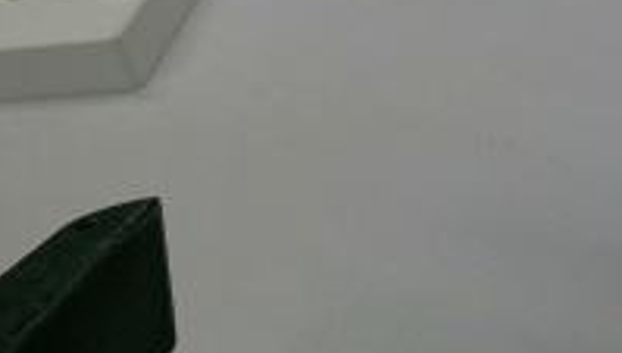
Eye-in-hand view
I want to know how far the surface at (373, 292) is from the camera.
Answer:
~17.4 cm
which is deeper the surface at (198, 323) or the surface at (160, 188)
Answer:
the surface at (160, 188)
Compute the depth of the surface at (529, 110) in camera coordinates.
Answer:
~21.6 cm
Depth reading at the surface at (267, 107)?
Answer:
~25.0 cm
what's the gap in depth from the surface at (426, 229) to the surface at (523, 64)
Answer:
~5.0 cm
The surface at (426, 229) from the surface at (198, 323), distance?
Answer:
~6.5 cm
